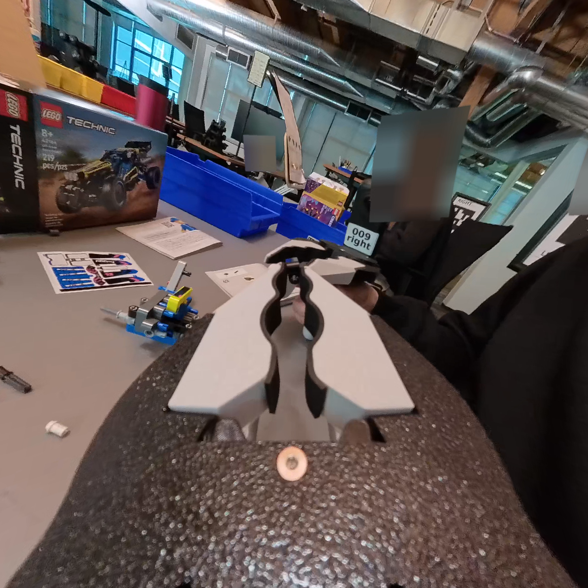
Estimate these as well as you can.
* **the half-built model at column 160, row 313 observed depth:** 203 millimeters
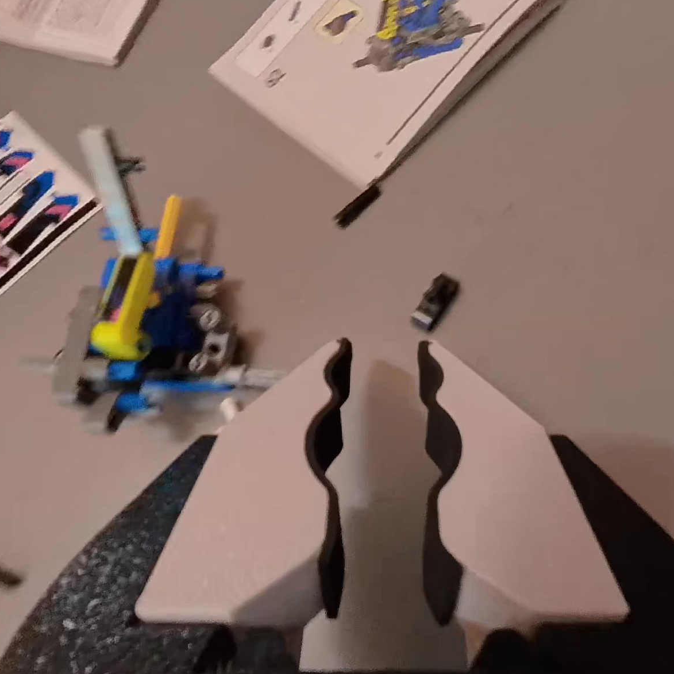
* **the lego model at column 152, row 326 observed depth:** 160 millimeters
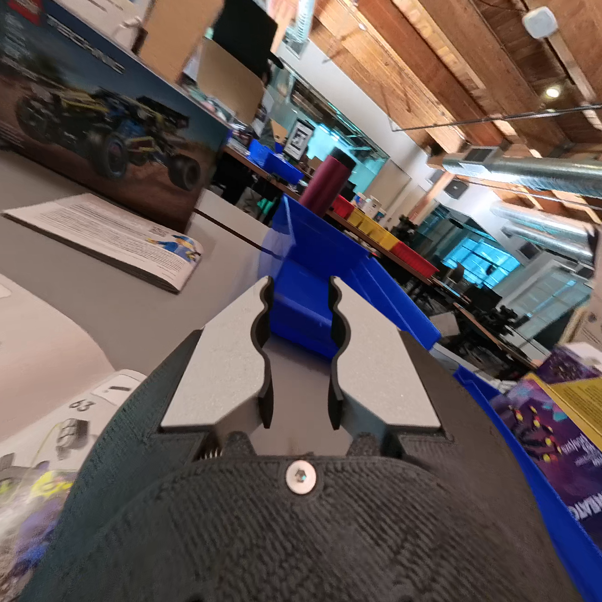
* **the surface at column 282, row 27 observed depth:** 4526 millimeters
